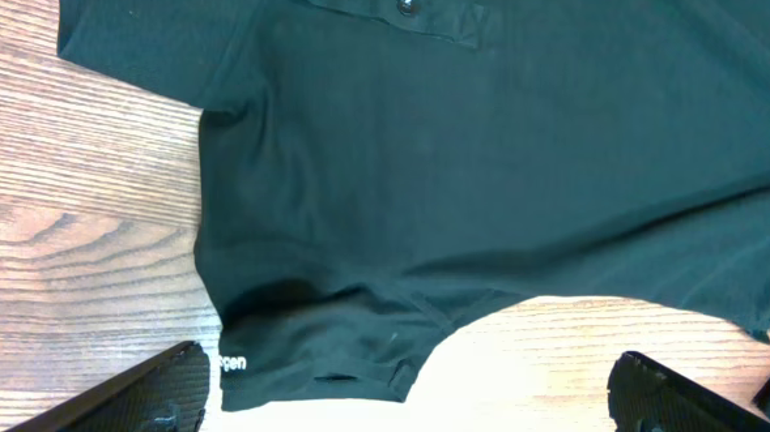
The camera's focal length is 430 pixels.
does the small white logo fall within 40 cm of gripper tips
Yes

